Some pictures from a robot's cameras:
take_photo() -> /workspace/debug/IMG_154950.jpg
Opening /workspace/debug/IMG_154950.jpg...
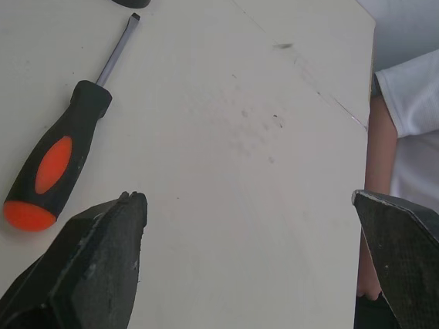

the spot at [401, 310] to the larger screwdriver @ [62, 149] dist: 6.4 inches.
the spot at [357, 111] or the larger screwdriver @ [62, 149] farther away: The spot at [357, 111].
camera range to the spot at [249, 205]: 9.2 inches.
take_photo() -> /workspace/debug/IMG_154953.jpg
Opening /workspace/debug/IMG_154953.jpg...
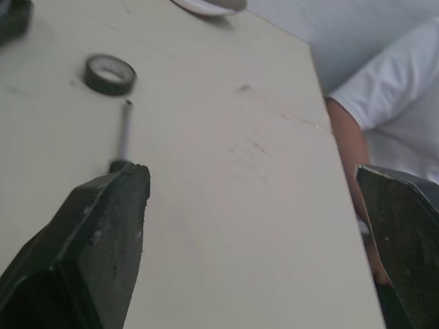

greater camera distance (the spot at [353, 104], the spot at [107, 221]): The spot at [353, 104].
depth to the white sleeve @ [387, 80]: 25.1 inches.
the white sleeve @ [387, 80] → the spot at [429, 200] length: 26.9 inches.
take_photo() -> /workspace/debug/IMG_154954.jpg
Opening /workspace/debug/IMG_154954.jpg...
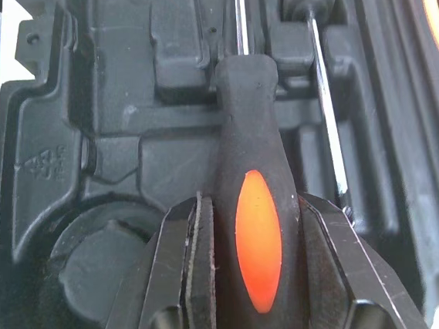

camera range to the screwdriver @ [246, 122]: 3.6 inches.
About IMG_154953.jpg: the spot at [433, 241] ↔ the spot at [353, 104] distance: 26.3 inches.
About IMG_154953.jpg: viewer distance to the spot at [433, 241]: 2.4 inches.
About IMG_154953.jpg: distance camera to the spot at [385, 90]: 25.2 inches.
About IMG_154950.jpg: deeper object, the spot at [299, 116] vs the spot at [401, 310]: The spot at [299, 116].
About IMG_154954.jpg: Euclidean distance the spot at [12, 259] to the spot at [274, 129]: 3.7 inches.
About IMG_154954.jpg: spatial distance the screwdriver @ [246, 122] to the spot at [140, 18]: 3.5 inches.
